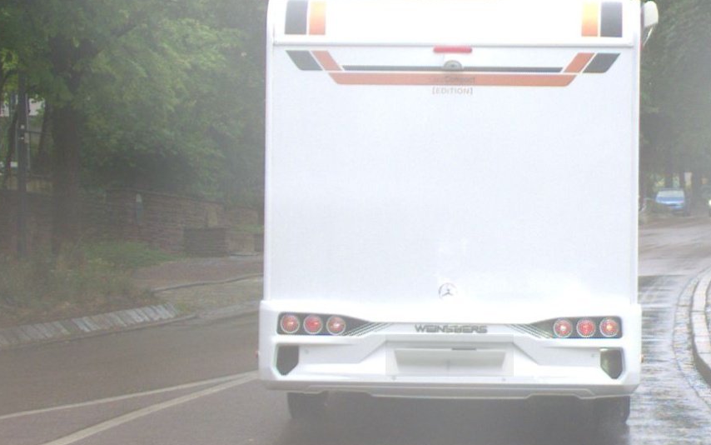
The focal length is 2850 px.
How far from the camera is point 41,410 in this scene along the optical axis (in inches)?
766

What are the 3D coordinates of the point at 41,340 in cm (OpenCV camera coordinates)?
(-323, 120, 2952)

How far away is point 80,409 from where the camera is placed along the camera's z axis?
19339 mm

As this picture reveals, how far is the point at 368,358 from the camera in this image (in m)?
16.3

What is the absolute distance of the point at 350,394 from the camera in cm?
1633

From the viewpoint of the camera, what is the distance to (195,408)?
1944 centimetres

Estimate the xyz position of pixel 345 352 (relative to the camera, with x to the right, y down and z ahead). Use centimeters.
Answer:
(-5, 74, 1632)

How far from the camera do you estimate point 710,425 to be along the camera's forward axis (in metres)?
17.1

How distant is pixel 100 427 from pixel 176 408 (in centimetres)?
151

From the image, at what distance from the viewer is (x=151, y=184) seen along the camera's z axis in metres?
64.0

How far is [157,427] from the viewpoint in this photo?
59.2 ft

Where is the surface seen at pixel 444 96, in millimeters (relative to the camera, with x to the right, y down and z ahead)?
(510, -718, 16346)

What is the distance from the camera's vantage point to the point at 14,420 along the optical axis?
61.4 feet
